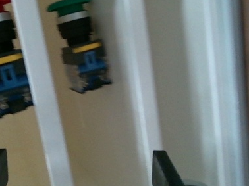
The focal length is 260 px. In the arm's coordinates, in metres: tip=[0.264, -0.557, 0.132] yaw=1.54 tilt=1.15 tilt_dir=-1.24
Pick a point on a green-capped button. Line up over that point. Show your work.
Green-capped button: pixel (79, 39)
Going straight down, the gripper lands at: (139, 142)
Offset right in the picture ≈ -0.070 m
Offset up in the picture ≈ 0.060 m
Picture right, in the arm's axes = (cos(yaw), sin(yaw)) = (cos(1.54), sin(1.54)) = (0.031, 1.000)
Picture up, in the arm's axes = (-sin(yaw), cos(yaw)) = (-1.000, 0.031)
Move = offset right × picture right + offset up × picture up = -0.070 × (0.031, 1.000) + 0.060 × (-1.000, 0.031) = (-0.062, -0.068) m
Target = tip + move = (0.264, -0.557) + (-0.062, -0.068) = (0.202, -0.625) m
Length of the move = √((-0.062)² + (-0.068)²) = 0.092 m
Already lined up (within 0.02 m)? 0.092 ≥ 0.02, so no
